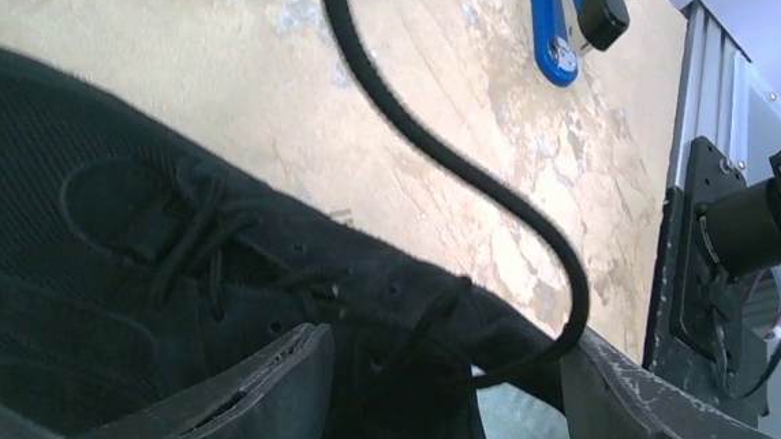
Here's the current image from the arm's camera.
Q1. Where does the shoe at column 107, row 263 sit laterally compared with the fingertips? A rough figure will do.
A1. left 9 cm

